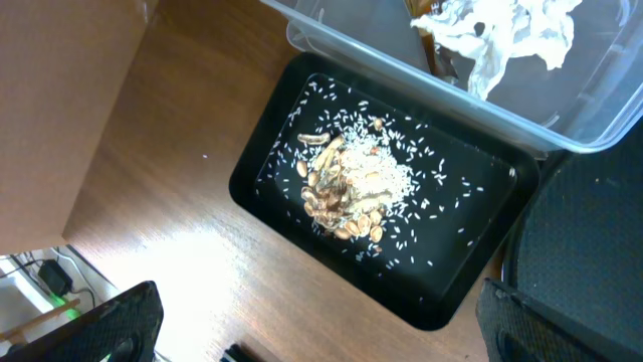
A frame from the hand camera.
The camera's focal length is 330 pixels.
Q: In the image from the wrist camera, what shift lines the gripper up on the white tissue? A rough figure will do. Say it as you would aloud.
A: One hundred seventy-eight millimetres to the right / seventy-two millimetres up
Q: What is the fingertip distance to the black tray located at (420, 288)? A rough figure will do. Say it as you would aloud.
A: Two hundred seventy-eight millimetres
Q: In this picture, how far from the camera is the white tissue? A rough figure will do. Say it as you would aloud.
A: Two hundred seventy-nine millimetres
